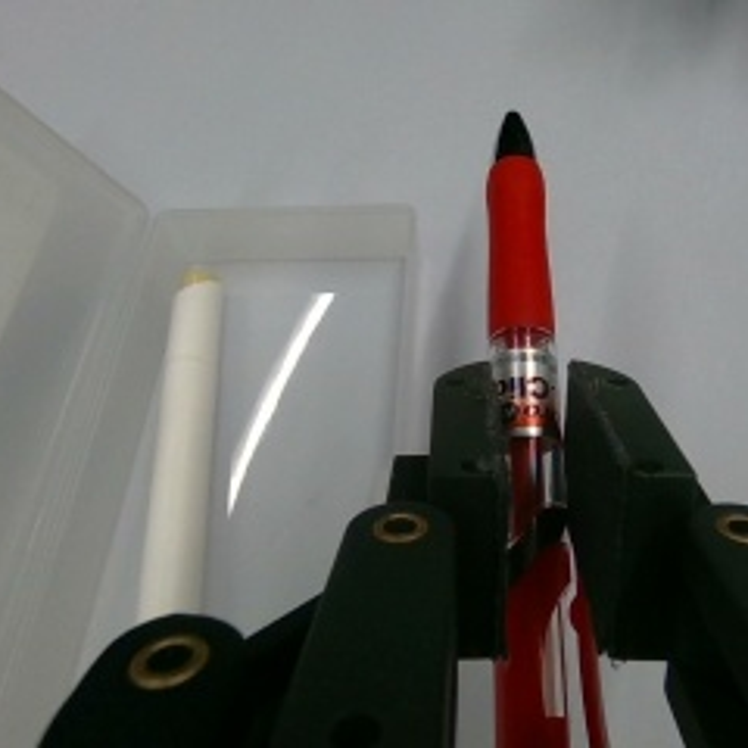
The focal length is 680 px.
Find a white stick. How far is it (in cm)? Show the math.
Position in the image: (188, 397)
Opposite edges: (156, 444), (209, 448)
Size in the image = √((209 − 156)² + (448 − 444)²) = 53 px
Actual size ≈ 1.2 cm
Depth = focal length × actual size / size in the image = 680 × 1.2 / 53 = 15.4 cm
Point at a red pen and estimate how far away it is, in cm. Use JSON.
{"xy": [531, 668], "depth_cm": 8.0}
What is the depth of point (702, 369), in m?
0.174
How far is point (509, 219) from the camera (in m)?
0.110
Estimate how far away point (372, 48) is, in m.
0.248
